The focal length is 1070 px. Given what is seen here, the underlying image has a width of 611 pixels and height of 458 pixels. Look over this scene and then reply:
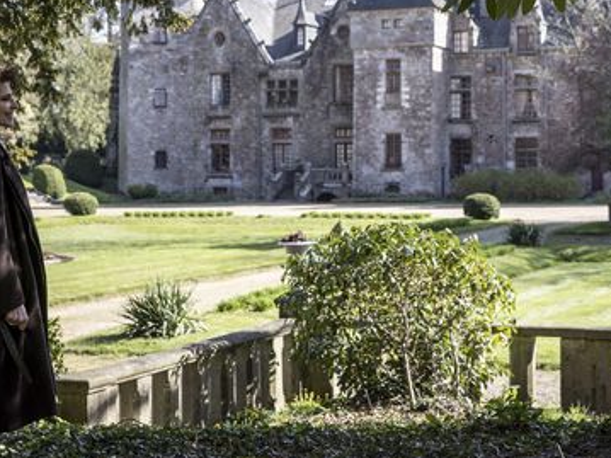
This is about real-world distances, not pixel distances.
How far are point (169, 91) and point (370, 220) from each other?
78.3 ft

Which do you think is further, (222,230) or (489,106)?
(489,106)

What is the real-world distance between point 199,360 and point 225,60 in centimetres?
4235

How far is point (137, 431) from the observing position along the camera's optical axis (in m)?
5.23

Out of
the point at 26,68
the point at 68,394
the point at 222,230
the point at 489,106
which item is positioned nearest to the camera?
the point at 68,394

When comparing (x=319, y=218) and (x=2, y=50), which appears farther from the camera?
(x=319, y=218)

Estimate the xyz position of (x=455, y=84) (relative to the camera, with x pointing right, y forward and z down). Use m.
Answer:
(6.12, 43.19, -5.92)

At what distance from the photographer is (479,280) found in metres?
6.47

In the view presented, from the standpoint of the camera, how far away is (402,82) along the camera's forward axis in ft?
140

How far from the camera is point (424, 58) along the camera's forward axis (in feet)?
138

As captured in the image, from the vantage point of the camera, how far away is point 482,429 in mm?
5123

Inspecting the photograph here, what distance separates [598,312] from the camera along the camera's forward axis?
11803mm

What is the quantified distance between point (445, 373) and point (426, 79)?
3667cm

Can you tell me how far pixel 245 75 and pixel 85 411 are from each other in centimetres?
4233

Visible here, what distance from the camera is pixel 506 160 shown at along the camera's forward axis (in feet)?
138

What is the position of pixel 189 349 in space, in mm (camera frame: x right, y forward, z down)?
(-653, 6214, 685)

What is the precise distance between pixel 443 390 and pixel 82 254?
580 inches

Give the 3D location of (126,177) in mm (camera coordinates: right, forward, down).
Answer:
(-8153, 49879, -2365)

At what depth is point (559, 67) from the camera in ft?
130

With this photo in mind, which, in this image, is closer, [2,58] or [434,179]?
[2,58]

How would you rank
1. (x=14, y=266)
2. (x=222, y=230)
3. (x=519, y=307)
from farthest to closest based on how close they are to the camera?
(x=222, y=230) → (x=519, y=307) → (x=14, y=266)

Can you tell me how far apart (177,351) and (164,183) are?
1721 inches

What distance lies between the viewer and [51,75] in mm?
7724
